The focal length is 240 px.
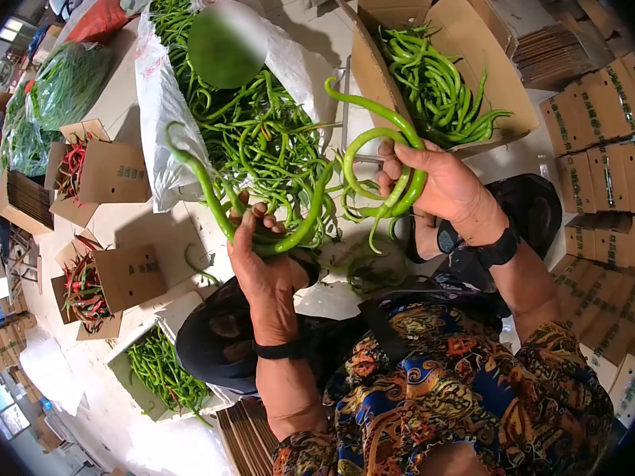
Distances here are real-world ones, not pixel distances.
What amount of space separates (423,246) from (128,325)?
1.310 metres

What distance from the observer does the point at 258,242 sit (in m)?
0.306

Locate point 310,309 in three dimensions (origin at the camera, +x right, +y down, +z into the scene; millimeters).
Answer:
(-17, 195, 643)

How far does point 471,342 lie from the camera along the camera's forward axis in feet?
0.835

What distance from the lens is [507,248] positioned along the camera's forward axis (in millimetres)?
227

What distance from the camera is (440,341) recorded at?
293 mm

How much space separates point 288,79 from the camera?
21.02 inches

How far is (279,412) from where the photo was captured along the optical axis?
289mm

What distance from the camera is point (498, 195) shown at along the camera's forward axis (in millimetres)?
317

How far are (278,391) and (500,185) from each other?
0.499 m

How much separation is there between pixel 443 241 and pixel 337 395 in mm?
412

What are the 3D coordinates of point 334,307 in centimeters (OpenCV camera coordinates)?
(4.5, 18.7, 63.4)

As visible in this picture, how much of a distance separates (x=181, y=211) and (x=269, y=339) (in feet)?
2.129

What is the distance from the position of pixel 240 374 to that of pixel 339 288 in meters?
0.459

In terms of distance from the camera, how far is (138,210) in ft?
2.476

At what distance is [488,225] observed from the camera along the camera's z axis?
234 millimetres

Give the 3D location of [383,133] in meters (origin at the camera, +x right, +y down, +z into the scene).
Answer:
(0.067, -0.104, 0.222)
